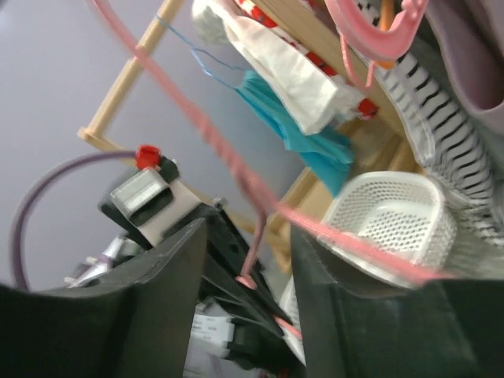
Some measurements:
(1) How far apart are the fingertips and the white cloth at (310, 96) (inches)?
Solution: 14.6 in
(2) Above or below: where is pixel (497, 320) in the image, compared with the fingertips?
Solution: below
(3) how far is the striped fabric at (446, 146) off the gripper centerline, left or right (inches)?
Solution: 8.3 in right
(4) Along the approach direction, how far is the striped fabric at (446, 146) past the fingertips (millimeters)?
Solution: 170 mm
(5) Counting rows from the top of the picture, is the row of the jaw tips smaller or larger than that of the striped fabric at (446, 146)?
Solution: larger
